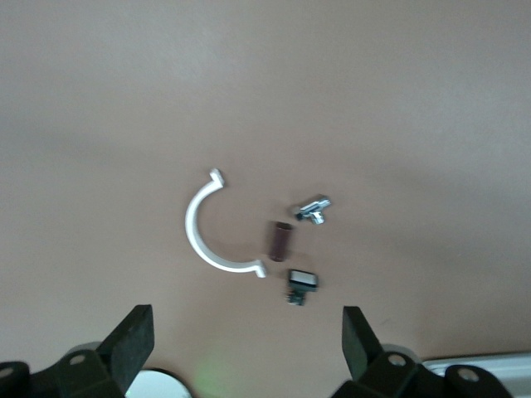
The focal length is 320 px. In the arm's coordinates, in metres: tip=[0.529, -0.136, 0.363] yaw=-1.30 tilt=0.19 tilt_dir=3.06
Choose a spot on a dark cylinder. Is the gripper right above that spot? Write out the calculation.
Dark cylinder: at (283, 228)
Where the gripper would land: (276, 180)
Offset right in the picture ≈ 0.011 m
Offset up in the picture ≈ -0.077 m
Picture right, in the arm's axes = (cos(yaw), sin(yaw)) = (cos(-1.30), sin(-1.30)) = (0.267, -0.964)
Picture up, in the arm's axes = (-sin(yaw), cos(yaw)) = (0.964, 0.267)
Move = offset right × picture right + offset up × picture up = 0.011 × (0.267, -0.964) + (-0.077) × (0.964, 0.267) = (-0.071, -0.031) m
Target = tip + move = (0.529, -0.136) + (-0.071, -0.031) = (0.458, -0.167) m
Length of the move = √((-0.071)² + (-0.031)²) = 0.077 m
Lined up (within 0.02 m)? 0.077 ≥ 0.02, so no
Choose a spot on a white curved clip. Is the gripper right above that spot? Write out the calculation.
White curved clip: at (255, 265)
Where the gripper would land: (276, 180)
Offset right in the picture ≈ -0.038 m
Offset up in the picture ≈ -0.146 m
Picture right, in the arm's axes = (cos(yaw), sin(yaw)) = (cos(-1.30), sin(-1.30)) = (0.267, -0.964)
Picture up, in the arm's axes = (-sin(yaw), cos(yaw)) = (0.964, 0.267)
Move = offset right × picture right + offset up × picture up = -0.038 × (0.267, -0.964) + (-0.146) × (0.964, 0.267) = (-0.151, -0.002) m
Target = tip + move = (0.529, -0.136) + (-0.151, -0.002) = (0.378, -0.138) m
Length of the move = √((-0.151)² + (-0.002)²) = 0.151 m
Lined up (within 0.02 m)? 0.151 ≥ 0.02, so no
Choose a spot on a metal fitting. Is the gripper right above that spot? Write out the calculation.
Metal fitting: at (310, 211)
Where the gripper would land: (276, 180)
Offset right in the picture ≈ 0.054 m
Offset up in the picture ≈ -0.047 m
Picture right, in the arm's axes = (cos(yaw), sin(yaw)) = (cos(-1.30), sin(-1.30)) = (0.267, -0.964)
Picture up, in the arm's axes = (-sin(yaw), cos(yaw)) = (0.964, 0.267)
Move = offset right × picture right + offset up × picture up = 0.054 × (0.267, -0.964) + (-0.047) × (0.964, 0.267) = (-0.031, -0.065) m
Target = tip + move = (0.529, -0.136) + (-0.031, -0.065) = (0.498, -0.201) m
Length of the move = √((-0.031)² + (-0.065)²) = 0.072 m
Lined up (within 0.02 m)? 0.072 ≥ 0.02, so no
